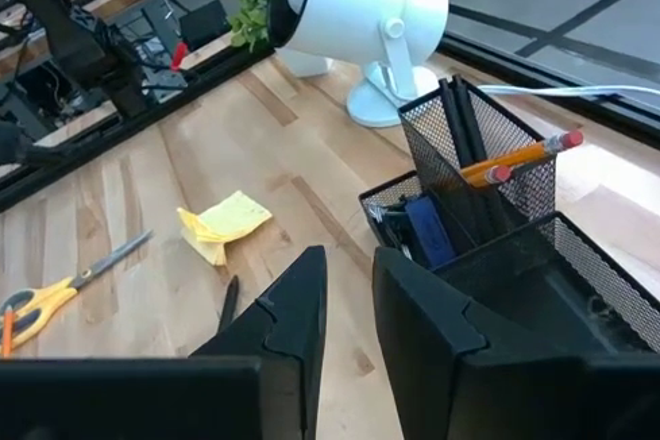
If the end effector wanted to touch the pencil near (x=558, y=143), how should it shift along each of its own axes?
Go 9.8 centimetres right, 0.8 centimetres up and 9.4 centimetres forward.
